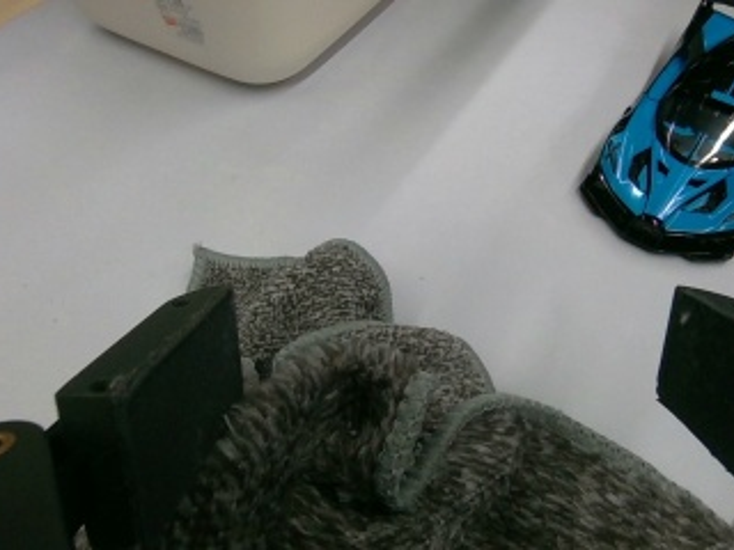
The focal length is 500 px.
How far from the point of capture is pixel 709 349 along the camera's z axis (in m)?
0.080

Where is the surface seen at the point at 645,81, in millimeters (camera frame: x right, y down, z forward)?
(150, -104, 255)

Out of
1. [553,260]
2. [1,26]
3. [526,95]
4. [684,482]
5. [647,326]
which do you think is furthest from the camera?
[1,26]

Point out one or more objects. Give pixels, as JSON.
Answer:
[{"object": "grey cloth", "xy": [379, 457]}]

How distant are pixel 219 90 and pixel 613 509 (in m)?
0.274

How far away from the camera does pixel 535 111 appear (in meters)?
0.252

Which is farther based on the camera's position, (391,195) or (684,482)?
(391,195)

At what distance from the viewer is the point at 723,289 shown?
0.189 metres

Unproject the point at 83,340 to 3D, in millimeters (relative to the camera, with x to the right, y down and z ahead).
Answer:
(-115, 27, 211)

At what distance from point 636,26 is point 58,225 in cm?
33.0

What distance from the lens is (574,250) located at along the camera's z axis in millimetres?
207

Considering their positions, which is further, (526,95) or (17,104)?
(17,104)

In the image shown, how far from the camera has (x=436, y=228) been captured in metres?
0.221

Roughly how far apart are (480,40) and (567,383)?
0.210 m

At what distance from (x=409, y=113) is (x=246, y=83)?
3.79 inches

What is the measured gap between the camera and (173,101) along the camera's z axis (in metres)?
0.285

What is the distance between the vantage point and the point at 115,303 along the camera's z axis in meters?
0.219

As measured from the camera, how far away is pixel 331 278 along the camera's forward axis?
0.179 metres
